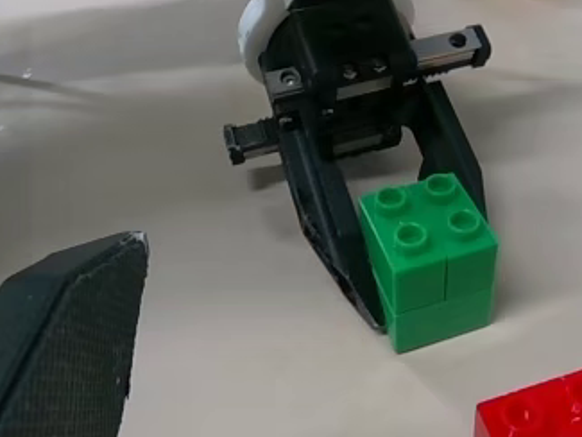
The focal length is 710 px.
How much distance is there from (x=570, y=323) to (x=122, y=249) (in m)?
0.163

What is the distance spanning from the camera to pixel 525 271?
0.227 metres

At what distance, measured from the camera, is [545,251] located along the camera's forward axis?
23.1 cm

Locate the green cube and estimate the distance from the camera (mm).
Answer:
(425,253), 194 mm

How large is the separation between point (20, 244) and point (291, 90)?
0.125 m

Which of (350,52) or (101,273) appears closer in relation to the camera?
(101,273)

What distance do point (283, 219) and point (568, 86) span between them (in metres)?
0.132

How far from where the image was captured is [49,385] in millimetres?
69

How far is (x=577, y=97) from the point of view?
280mm

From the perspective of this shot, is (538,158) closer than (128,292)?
No

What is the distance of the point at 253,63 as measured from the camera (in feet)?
0.822

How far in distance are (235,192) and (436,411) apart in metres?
0.115

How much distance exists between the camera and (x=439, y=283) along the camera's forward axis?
0.652 ft

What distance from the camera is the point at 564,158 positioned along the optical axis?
258 mm

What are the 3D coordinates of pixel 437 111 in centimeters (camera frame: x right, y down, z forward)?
(5.1, -3.7, 24.0)

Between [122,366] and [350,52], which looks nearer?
[122,366]

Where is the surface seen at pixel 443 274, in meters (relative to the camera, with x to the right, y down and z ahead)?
(0.042, 0.016, 0.196)

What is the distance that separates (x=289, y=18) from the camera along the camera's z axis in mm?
225
